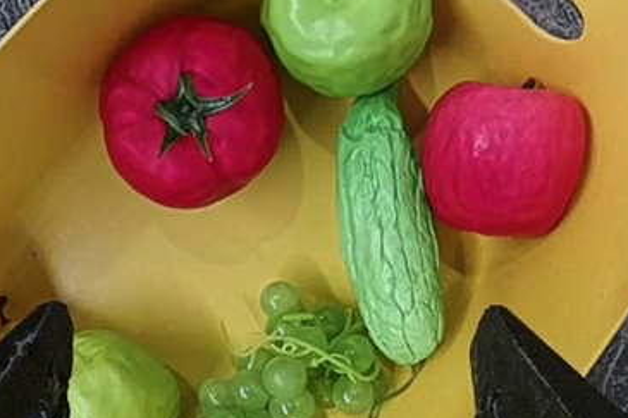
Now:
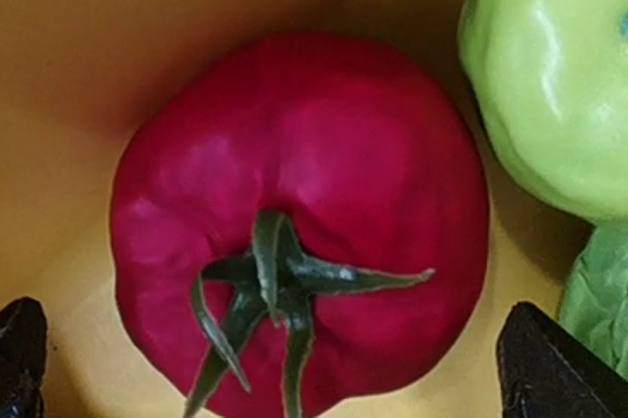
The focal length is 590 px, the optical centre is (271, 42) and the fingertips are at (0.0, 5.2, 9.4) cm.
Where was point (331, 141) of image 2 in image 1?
[205, 46]
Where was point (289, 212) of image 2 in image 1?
[192, 76]
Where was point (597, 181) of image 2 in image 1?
[318, 52]
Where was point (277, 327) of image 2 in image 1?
[190, 133]
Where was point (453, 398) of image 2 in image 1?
[291, 236]
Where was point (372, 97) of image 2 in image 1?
[221, 30]
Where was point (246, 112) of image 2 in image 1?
[169, 39]
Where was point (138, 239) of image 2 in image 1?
[121, 104]
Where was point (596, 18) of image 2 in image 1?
out of view
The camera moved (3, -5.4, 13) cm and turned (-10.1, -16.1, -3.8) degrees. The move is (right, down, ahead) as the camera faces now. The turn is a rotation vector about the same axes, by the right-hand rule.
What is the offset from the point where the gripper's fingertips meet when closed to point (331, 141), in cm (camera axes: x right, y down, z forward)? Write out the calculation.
Same point in image 1: (205, 46)
Lens distortion: small
Without the rotation = (205, 46) rotated by (10.1, 16.1, 3.8) degrees = (376, -59)
Shift in y = -59 - 141 = -200 px
Pixels from centre = -59 - 42 = -101 px
Depth = (focal length * move down - pixels from centre * move ahead) / shift = (590 * (-5.4) - (-101) * 13) / (-200) = (-3186 - (-1313)) / (-200) = -1873 / (-200) = 9.4 cm
Right of the camera = (x - centre x) * depth / focal length = (331 - 271) * 9.4 / 590 = 1.0 cm
Down from the camera = (y - centre y) * depth / focal length = (141 - 42) * 9.4 / 590 = 1.6 cm
From the fingertips = (right, down, depth) - fingertips = (1.0, 1.6, 9.4) - (0.0, 5.2, 9.4) = (1.0, -3.6, 0.0) cm
Between the fingers? no
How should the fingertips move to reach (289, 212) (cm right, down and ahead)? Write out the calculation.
Same point in image 1: (192, 76)
Lens distortion: small
Without the rotation = (192, 76) rotated by (10.1, 16.1, 3.8) degrees = (361, -29)
Shift in y = -29 - 212 = -241 px
Pixels from centre = -29 - 42 = -71 px
Depth = (focal length * move down - pixels from centre * move ahead) / shift = (590 * (-5.4) - (-71) * 13) / (-241) = (-3186 - (-923)) / (-241) = -2263 / (-241) = 9.4 cm
Right of the camera = (x - centre x) * depth / focal length = (289 - 271) * 9.4 / 590 = 0.3 cm
Down from the camera = (y - centre y) * depth / focal length = (212 - 42) * 9.4 / 590 = 2.7 cm
From the fingertips = (right, down, depth) - fingertips = (0.3, 2.7, 9.4) - (0.0, 5.2, 9.4) = (0.3, -2.5, 0.0) cm
Between the fingers? no
